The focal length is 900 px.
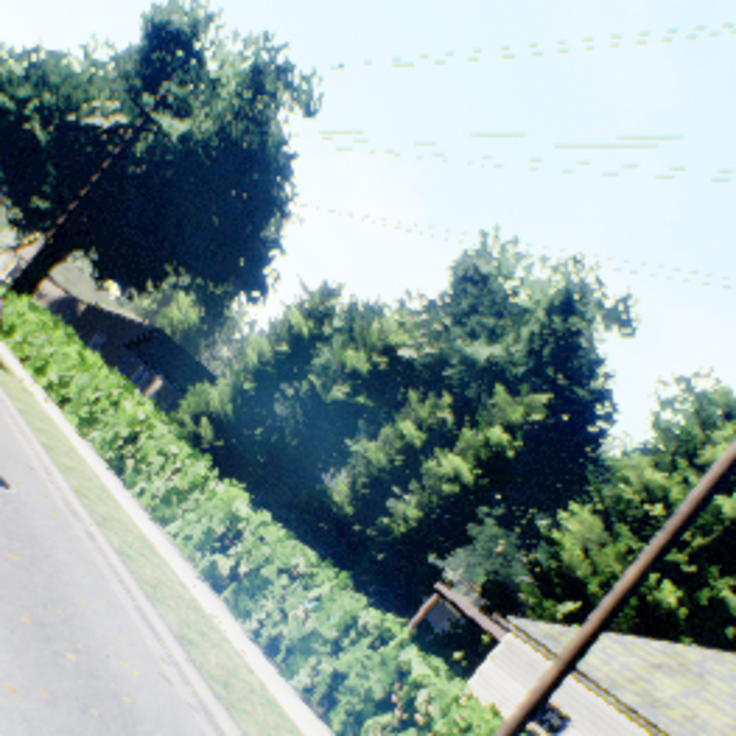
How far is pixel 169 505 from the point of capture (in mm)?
18671

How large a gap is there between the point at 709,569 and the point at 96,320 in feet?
170

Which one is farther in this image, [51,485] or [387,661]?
[51,485]

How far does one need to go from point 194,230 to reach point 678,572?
3664cm

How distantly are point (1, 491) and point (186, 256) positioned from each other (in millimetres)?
55743

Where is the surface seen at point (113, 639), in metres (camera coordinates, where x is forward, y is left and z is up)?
(8.73, 2.64, -2.82)

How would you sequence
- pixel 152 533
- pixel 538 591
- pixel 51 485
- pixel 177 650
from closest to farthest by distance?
pixel 177 650, pixel 51 485, pixel 152 533, pixel 538 591

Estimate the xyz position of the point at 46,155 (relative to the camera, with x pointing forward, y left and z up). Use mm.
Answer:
(53165, 19082, 12192)

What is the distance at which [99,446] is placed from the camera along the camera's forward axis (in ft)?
75.4

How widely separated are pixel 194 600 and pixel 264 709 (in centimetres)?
366

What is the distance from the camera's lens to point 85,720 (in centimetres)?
620

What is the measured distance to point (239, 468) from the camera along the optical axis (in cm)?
4488

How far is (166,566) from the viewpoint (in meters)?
14.6

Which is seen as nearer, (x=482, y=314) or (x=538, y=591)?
(x=538, y=591)

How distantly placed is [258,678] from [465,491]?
41516 mm

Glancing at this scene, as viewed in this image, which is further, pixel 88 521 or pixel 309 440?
pixel 309 440

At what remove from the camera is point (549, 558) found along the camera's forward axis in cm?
5320

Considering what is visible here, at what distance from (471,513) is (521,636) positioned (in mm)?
30249

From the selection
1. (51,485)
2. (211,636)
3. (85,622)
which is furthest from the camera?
(51,485)

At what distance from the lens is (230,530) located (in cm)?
1819

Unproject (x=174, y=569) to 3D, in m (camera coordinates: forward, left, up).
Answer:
(14.98, 3.38, -3.53)

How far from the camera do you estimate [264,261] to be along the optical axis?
220 feet

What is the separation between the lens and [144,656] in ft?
29.6
